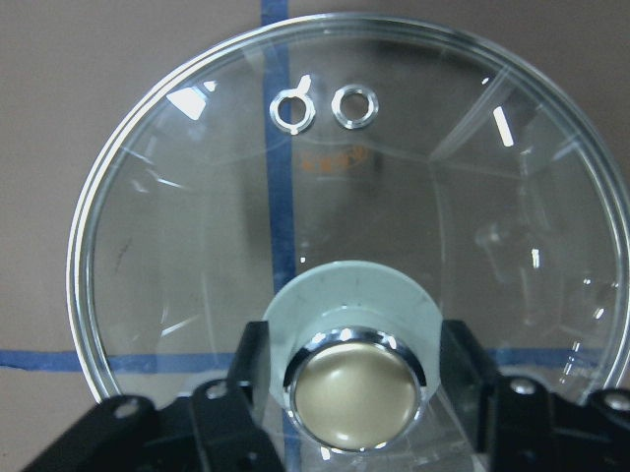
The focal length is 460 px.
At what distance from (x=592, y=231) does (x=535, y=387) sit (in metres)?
0.11

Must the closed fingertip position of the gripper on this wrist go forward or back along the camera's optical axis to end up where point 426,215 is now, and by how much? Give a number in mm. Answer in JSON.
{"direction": "forward", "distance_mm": 33}

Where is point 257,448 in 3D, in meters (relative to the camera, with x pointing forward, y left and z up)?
(0.081, 0.012, -0.038)

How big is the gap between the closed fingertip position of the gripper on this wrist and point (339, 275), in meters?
0.03

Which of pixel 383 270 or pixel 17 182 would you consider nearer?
pixel 383 270

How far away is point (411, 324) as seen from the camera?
0.505 ft

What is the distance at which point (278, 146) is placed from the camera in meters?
0.18

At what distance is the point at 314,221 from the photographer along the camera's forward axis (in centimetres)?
19.3

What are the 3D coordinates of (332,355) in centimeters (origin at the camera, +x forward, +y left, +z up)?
(13.7, -0.3, -3.6)

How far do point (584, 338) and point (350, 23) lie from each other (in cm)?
16.8

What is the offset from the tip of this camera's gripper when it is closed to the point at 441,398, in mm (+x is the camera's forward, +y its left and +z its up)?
(54, -43, -38)

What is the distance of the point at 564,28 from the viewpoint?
17.2 centimetres

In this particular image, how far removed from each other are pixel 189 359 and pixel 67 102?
0.12 meters

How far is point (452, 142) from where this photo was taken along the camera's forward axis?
184mm

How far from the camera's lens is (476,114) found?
0.593 ft

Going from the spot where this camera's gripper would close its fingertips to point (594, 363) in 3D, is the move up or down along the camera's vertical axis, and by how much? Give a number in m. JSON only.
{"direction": "down", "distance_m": 0.020}

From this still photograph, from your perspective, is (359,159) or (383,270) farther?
(359,159)

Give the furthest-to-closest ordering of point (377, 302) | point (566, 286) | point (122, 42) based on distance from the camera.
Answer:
1. point (566, 286)
2. point (122, 42)
3. point (377, 302)

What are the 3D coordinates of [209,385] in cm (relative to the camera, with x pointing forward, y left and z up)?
(10.8, 2.7, -3.6)

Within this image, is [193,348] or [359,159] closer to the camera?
[359,159]

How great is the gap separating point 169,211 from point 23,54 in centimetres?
8.1

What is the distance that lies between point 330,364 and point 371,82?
0.352 feet

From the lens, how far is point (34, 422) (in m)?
0.22

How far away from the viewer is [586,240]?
0.19 m

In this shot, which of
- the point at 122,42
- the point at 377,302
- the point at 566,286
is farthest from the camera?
the point at 566,286

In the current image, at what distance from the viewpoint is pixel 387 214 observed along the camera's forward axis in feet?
0.63

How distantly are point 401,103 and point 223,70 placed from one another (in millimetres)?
70
